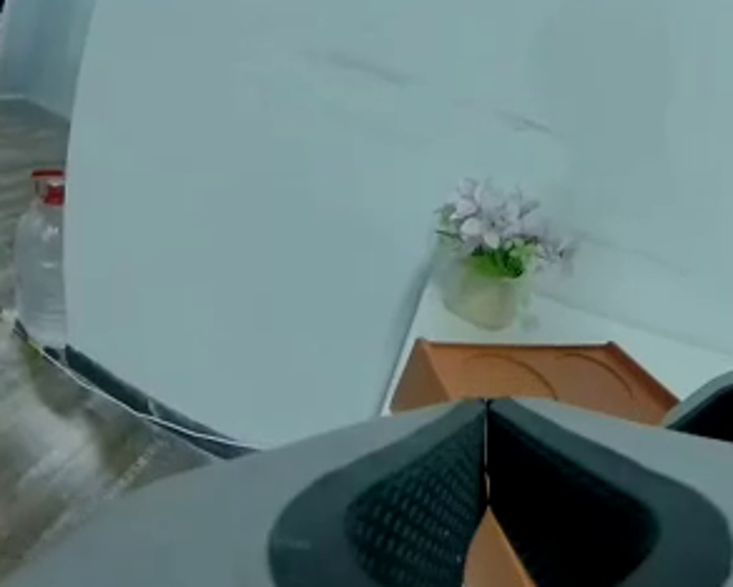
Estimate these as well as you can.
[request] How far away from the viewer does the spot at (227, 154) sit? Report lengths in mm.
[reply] 741mm.
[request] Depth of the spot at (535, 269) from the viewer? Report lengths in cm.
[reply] 47.8cm.
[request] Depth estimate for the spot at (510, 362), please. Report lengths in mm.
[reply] 331mm.
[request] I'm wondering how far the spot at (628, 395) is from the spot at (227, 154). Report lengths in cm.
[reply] 78.1cm.
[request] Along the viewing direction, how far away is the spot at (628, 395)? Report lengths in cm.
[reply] 30.8cm.
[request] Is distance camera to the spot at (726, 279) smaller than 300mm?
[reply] No.
